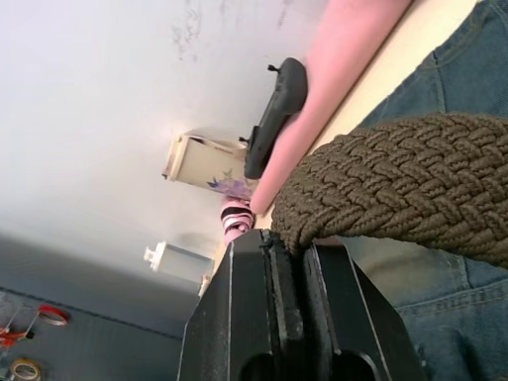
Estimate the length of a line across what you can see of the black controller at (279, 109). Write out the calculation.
True size ≈ 21.2 cm
Opposite edges: (260, 177), (294, 59)
Apparent size = √((294 - 260)² + (177 - 59)²) = 123 px
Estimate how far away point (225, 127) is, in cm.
75.4
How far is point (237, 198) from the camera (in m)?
0.805
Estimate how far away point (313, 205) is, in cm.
7.4
